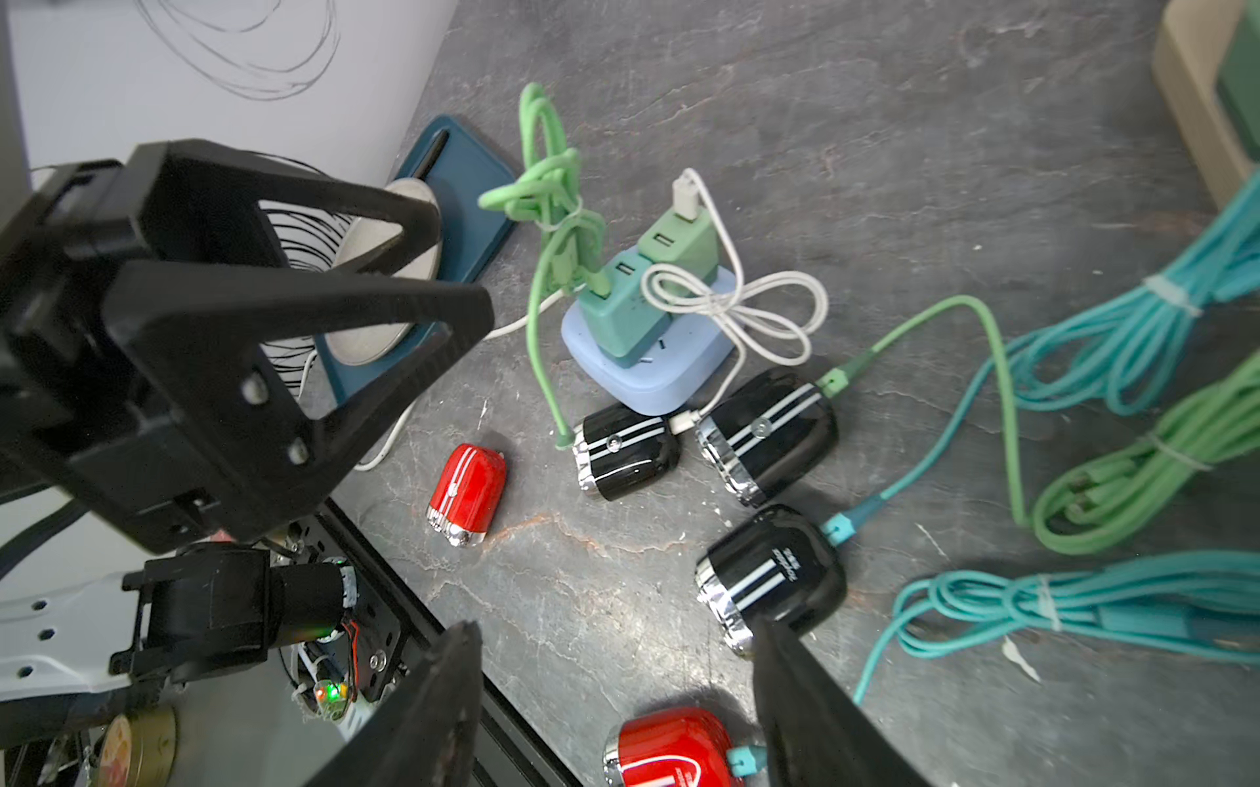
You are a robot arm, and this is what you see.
Verify: width of the black shaver at <770, 579> > 10 centimetres?
A. No
B. Yes
A
Distance of the black shaver at <770, 579> relative to the teal plug at <747, 756>?
A. 1.8 centimetres
B. 3.9 centimetres
C. 8.3 centimetres
D. 0.8 centimetres
C
What's the distance to the red shaver at <671, 749> from the camera position?
A. 44.5 centimetres
B. 22.5 centimetres
C. 11.4 centimetres
D. 87.8 centimetres
B
